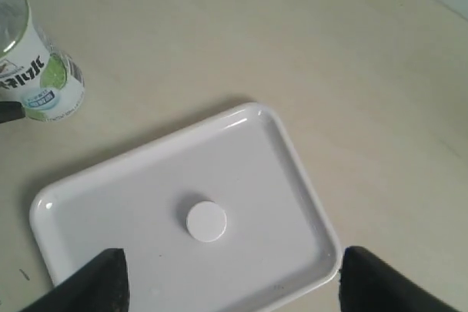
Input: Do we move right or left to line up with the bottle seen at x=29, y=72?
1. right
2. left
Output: 2. left
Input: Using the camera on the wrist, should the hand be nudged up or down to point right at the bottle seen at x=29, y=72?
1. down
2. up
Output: 2. up
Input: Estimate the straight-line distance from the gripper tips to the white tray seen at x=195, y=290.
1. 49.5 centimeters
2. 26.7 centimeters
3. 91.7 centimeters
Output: 2. 26.7 centimeters
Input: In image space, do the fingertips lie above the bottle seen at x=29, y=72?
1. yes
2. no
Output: 2. no
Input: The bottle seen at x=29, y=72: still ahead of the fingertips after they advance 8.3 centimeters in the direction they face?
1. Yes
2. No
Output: 1. Yes
